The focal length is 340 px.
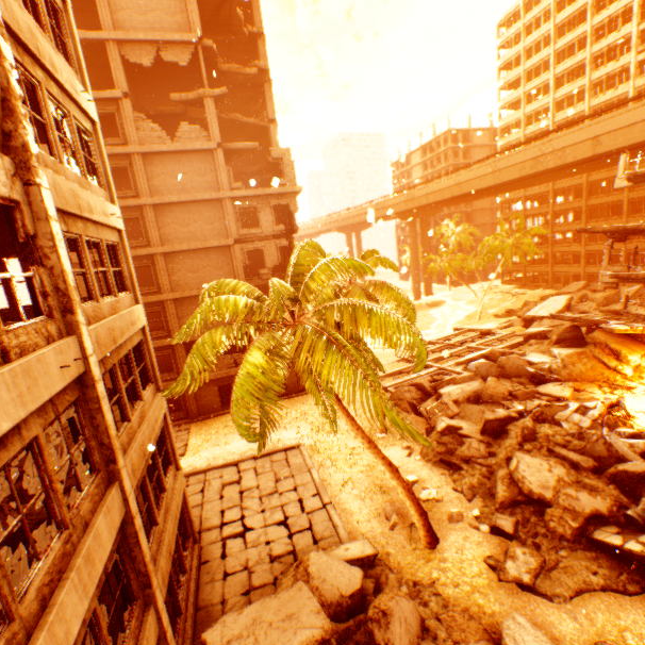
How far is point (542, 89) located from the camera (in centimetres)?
4943

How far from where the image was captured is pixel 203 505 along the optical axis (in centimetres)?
1519

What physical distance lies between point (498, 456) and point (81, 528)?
1484 cm

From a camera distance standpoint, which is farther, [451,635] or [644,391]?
[644,391]

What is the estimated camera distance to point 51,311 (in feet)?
18.8

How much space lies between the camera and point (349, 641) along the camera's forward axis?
8359 millimetres

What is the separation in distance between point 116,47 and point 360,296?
68.5 feet

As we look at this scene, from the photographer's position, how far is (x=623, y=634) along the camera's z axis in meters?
8.62

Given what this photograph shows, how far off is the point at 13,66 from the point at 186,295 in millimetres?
18591

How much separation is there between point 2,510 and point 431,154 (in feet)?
274

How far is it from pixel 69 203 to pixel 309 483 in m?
14.0

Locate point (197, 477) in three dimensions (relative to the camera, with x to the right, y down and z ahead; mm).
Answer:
(-6357, 7875, 17266)

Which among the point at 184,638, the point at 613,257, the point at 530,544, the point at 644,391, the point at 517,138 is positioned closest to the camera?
the point at 184,638

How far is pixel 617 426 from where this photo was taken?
1556cm

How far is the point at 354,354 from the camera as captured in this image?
9070 millimetres

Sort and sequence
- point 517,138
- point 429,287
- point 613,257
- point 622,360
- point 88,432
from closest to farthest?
point 88,432, point 622,360, point 613,257, point 517,138, point 429,287

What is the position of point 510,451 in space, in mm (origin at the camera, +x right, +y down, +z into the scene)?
(7907, 5446, 14343)

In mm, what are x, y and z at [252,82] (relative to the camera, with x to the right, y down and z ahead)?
(-5527, -19021, 27046)

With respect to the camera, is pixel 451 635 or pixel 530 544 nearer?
pixel 451 635

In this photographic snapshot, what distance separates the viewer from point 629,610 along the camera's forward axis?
9196 mm

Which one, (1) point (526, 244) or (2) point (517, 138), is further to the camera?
(2) point (517, 138)

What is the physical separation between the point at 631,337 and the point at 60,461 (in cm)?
2901

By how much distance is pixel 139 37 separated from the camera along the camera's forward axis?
20413 millimetres
